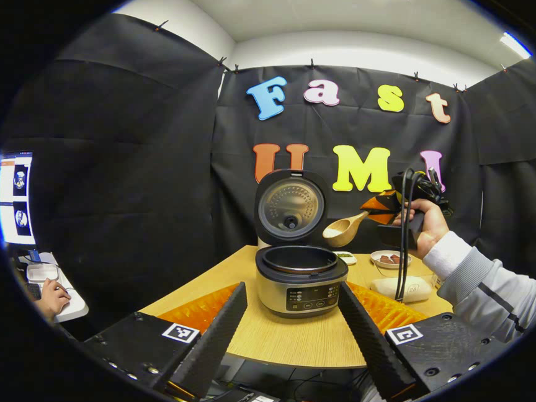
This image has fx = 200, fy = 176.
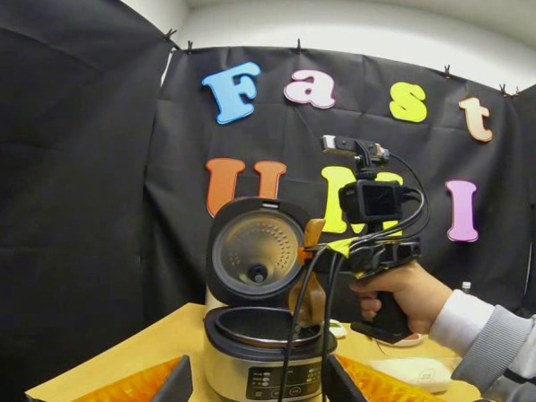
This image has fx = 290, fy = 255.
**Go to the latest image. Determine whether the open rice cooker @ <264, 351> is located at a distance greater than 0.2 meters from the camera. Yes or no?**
yes

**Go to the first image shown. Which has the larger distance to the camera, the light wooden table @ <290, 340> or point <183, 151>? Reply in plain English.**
Point <183, 151>.

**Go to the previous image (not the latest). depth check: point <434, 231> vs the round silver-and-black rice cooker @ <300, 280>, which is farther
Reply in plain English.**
the round silver-and-black rice cooker @ <300, 280>

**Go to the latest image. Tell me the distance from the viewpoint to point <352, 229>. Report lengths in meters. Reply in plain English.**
Approximately 1.018 meters.

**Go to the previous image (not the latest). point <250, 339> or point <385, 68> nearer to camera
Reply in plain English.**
The closer one is point <250, 339>.

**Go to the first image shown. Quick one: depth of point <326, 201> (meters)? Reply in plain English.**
Maybe 0.560 meters.

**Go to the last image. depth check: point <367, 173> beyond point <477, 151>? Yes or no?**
no

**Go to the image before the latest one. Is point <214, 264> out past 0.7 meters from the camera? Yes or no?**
yes

